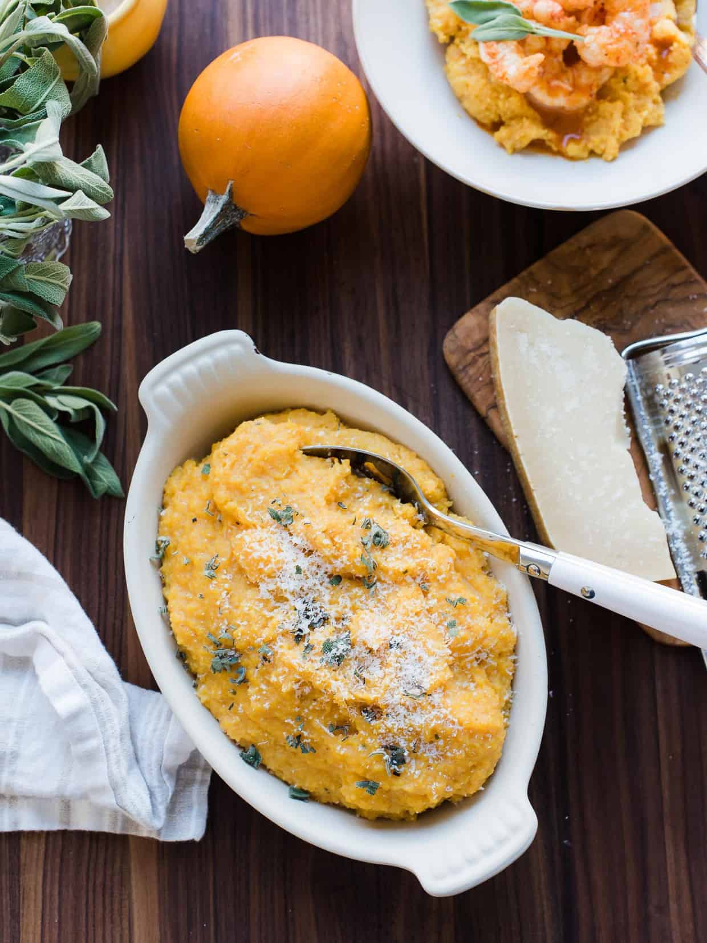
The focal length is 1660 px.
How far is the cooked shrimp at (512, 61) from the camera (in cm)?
77.5
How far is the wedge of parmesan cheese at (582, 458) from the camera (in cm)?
80.1
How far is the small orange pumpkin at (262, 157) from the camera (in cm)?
78.3
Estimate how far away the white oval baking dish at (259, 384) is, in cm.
76.0
